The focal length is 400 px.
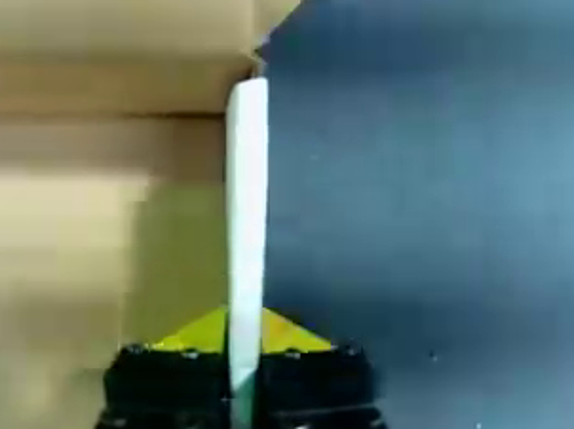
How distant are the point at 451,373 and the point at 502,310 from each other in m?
0.037

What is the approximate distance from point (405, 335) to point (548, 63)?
0.149m

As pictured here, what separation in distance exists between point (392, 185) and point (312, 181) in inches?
1.18

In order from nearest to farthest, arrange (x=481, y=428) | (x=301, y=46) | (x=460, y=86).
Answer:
(x=301, y=46)
(x=460, y=86)
(x=481, y=428)

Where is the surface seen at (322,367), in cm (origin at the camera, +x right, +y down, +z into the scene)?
(0.8, 3.3, 8.2)

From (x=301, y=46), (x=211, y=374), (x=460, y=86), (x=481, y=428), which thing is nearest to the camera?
(x=211, y=374)

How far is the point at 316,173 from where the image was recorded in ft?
0.406

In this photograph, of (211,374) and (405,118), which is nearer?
(211,374)

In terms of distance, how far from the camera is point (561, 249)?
0.577 feet

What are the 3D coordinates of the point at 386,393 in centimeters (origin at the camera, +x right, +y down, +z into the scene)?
(4.1, 7.2, 14.4)

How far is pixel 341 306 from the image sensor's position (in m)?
0.132

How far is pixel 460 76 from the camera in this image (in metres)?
0.140

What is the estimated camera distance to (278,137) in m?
0.118

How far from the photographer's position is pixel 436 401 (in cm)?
15.5

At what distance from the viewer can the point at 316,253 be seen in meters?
0.127

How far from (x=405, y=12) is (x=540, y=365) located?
199mm

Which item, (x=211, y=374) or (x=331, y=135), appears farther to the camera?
(x=331, y=135)

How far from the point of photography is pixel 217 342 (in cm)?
8.6

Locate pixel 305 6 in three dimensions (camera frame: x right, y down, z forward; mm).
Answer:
(7, -67, 117)

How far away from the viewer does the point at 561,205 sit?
0.564 ft

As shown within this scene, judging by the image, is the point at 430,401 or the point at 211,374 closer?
the point at 211,374

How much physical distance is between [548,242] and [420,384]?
0.094 m

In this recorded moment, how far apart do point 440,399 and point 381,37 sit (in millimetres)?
151
